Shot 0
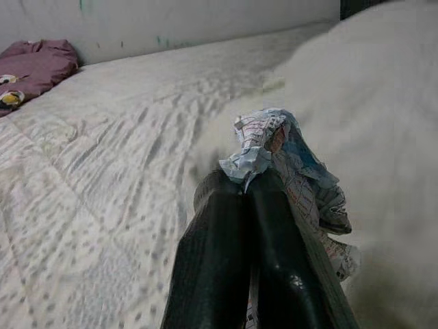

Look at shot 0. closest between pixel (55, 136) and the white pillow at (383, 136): the white pillow at (383, 136)
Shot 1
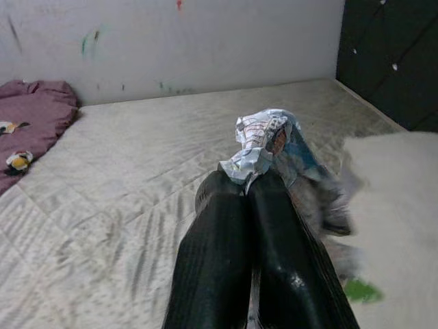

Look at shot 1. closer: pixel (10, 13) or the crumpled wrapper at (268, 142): the crumpled wrapper at (268, 142)
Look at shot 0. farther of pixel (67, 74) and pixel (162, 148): pixel (67, 74)
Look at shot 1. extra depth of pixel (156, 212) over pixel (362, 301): 358 millimetres
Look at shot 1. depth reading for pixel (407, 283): 327 millimetres
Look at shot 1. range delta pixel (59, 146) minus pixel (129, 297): 516 millimetres
